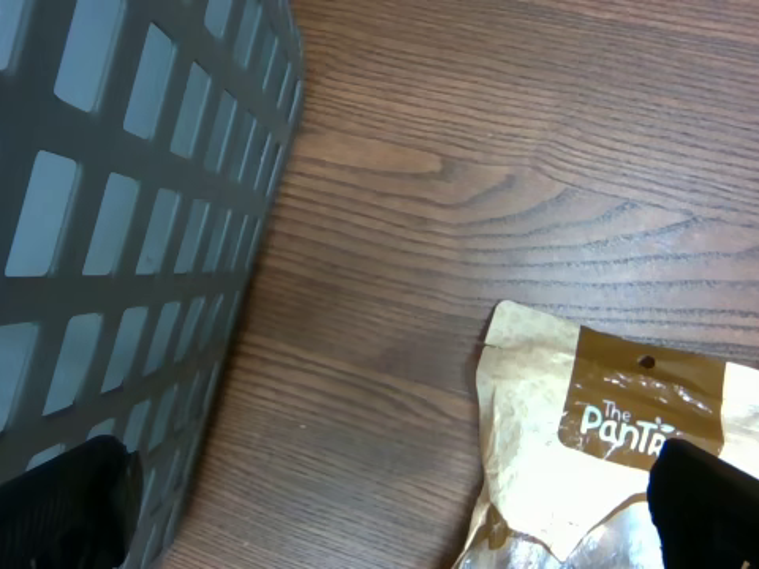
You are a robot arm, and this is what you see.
(1) Pulling the grey basket located at 86,119 toward the side edge of the photo it's farthest from: left or right?
Solution: right
(2) Compared with panning left, does panning the camera right carry less or more chance of the grey basket located at 86,119 blocking the middle of the view?
Solution: less
